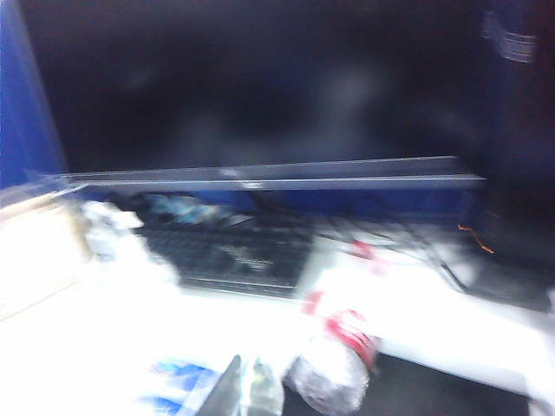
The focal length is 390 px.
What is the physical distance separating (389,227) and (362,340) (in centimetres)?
29.7

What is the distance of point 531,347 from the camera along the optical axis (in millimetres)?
415

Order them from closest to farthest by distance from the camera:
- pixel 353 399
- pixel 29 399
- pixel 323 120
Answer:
pixel 353 399 < pixel 29 399 < pixel 323 120

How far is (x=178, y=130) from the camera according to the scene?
0.558m

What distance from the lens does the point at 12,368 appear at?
0.453m

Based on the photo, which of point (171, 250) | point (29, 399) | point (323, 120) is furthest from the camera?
point (171, 250)

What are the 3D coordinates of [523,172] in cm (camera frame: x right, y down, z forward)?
(26.8, -3.9, 44.1)

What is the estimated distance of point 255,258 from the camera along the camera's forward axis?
1.779 feet

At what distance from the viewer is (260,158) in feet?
1.814

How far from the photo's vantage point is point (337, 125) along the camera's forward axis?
0.514 meters

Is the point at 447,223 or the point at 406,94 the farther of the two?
the point at 447,223

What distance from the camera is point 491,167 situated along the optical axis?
460 mm

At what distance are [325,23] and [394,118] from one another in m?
0.141

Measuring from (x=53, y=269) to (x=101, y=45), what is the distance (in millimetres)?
324

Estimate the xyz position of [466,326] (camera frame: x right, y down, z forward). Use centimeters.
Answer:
(21.0, 13.6, 45.1)

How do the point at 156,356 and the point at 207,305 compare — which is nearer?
the point at 156,356

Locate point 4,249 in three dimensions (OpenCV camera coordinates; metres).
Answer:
(-0.379, 0.058, 0.540)

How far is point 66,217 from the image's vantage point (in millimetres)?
592

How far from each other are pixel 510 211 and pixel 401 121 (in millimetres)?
168

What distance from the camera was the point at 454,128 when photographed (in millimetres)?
490

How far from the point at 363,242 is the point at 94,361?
0.402 meters

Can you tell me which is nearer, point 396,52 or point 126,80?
point 396,52
